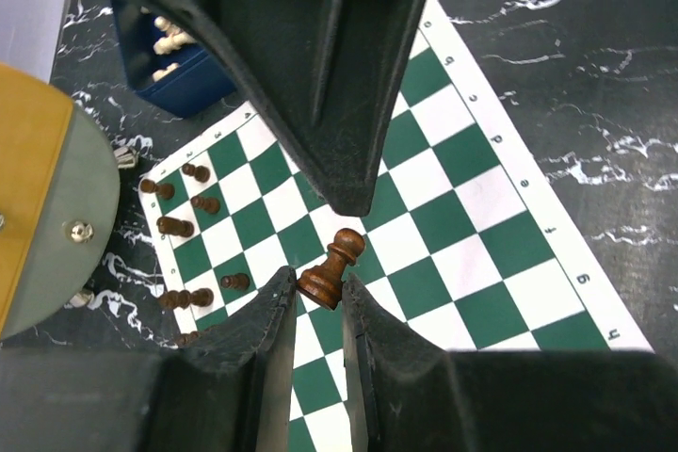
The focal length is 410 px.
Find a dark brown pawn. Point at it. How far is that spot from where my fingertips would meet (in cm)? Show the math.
Where the fingertips would meet: at (318, 278), depth ~ 14.9 cm
Dark brown pawn: at (161, 188), depth ~ 39.8 cm
Ahead = object depth - fingertip depth = 39.8 - 14.9 = 24.9 cm
Right of the fingertips ~ -15.8 cm
Down from the fingertips ~ -5.8 cm
Straight-line distance = sqrt(ahead**2 + right**2 + down**2) = sqrt(24.9**2 + (-15.8)**2 + (-5.8)**2) = 30.1 cm
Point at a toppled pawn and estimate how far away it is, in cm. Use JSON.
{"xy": [172, 226], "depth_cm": 36.9}
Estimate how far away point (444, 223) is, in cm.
30.1
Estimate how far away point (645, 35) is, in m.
0.27
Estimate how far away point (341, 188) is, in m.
0.13
